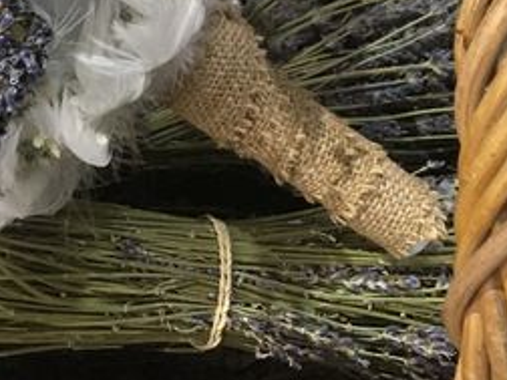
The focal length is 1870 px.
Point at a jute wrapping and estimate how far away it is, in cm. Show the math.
Position in the image: (302, 141)
Edge pixels: (200, 61), (431, 240)
Size in the image = √((431 − 200)² + (240 − 61)²) = 292 px
Actual size ≈ 10.2 cm
Distance = focal length × actual size ÷ size in the image = 1870 × 10.2 ÷ 292 = 65.3 cm
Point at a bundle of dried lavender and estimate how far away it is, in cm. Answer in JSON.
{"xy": [188, 294], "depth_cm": 65.5}
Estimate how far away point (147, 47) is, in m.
0.608
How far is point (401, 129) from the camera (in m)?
0.711
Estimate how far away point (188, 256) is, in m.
0.661
